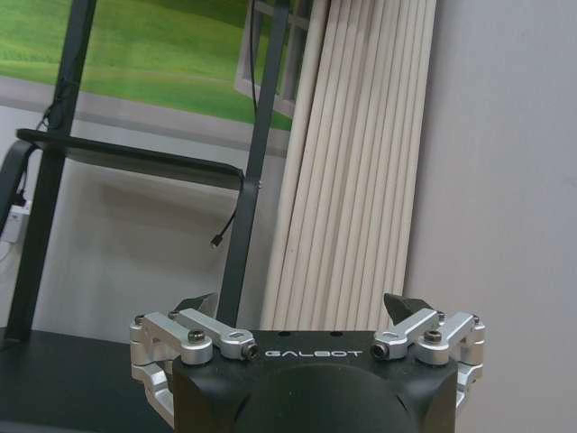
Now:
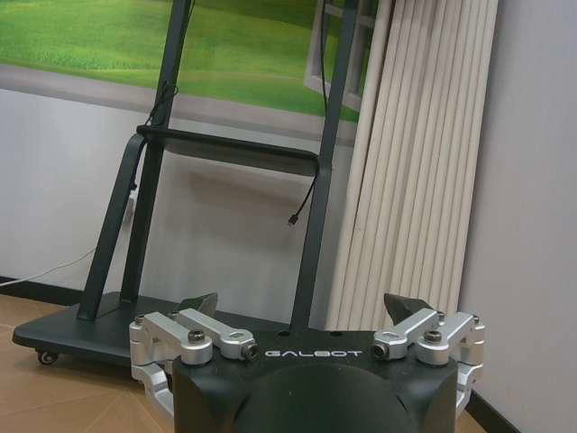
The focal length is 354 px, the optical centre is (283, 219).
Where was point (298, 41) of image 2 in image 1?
[228, 40]
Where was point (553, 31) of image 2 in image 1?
[487, 39]
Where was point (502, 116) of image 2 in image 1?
[441, 127]
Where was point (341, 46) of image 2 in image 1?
[271, 46]
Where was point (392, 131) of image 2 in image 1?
[327, 140]
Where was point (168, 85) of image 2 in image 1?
[66, 82]
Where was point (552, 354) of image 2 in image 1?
[494, 393]
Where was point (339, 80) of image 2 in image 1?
[269, 85]
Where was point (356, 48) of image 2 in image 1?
[291, 50]
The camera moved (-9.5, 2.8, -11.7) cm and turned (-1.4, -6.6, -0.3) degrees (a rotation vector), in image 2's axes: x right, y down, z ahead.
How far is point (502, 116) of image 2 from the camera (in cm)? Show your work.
Same point in image 1: (441, 127)
Lens distortion: small
With the camera's turn undone = (441, 127) rotated by (1.4, 6.6, 0.3) degrees = (495, 113)
Parallax in x = 495 - 502 = -7 px, too small to triangulate
Estimated depth ≈ 99.7 cm
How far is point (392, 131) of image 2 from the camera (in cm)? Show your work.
Same point in image 1: (327, 140)
Lens distortion: small
With the camera's turn undone = (327, 140) rotated by (1.4, 6.6, 0.3) degrees = (370, 129)
Parallax in x = 370 - 392 = -22 px
Pixels from centre = 370 - 283 = 87 px
Depth = (focal length * move right - pixels from centre * move ahead) / parallax = (354 * (-9.5) - 87 * (-11.7)) / (-22) = (-3363 - (-1017.9)) / (-22) = -2345.1 / (-22) = 106.6 cm
